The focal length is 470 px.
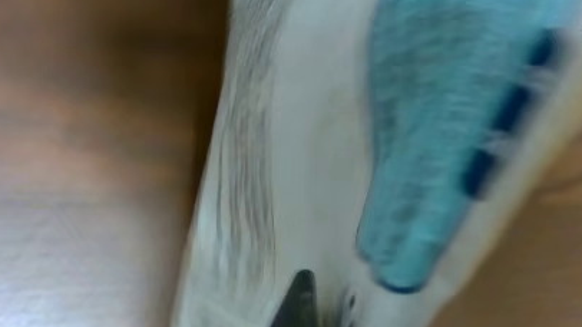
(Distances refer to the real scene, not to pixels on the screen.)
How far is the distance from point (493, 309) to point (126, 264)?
181 mm

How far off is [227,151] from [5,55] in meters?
0.07

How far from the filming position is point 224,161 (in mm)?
163

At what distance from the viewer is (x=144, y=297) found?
167mm

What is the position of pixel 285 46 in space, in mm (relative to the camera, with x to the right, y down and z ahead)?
(-1, -37, 147)

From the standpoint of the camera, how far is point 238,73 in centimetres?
16.1

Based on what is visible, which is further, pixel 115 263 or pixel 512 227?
pixel 512 227

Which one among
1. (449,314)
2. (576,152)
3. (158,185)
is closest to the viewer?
(158,185)

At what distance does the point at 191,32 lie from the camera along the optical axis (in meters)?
0.16

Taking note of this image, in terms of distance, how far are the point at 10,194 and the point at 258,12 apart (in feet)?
0.31

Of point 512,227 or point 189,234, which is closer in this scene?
point 189,234

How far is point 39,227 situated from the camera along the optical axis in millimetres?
151

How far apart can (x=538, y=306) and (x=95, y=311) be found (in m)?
0.22

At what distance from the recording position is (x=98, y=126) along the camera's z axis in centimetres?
15.4

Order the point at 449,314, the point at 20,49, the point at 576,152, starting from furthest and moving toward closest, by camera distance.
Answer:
the point at 576,152 → the point at 449,314 → the point at 20,49

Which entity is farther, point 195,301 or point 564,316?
point 564,316

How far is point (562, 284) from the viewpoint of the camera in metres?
0.26

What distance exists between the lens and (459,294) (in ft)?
0.74

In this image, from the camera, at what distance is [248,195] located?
0.15 meters

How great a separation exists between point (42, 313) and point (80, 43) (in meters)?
0.09

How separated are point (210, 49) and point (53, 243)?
0.265 feet

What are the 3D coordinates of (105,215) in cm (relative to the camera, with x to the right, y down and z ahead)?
(-6.1, 1.7, 15.9)

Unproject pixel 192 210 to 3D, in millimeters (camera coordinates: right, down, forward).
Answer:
(-34, 16, 169)
